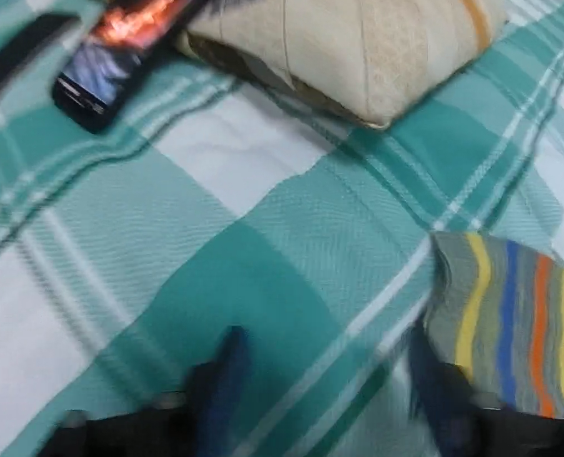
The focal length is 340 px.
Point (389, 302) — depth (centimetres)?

It's about 14.9 cm away.

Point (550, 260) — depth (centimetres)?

It's about 16.2 cm away.

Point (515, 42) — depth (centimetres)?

It's about 31.4 cm away.

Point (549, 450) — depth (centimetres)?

It's about 4.6 cm away.

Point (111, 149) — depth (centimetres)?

It's about 17.4 cm away.

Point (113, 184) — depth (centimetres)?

It's about 16.3 cm away.

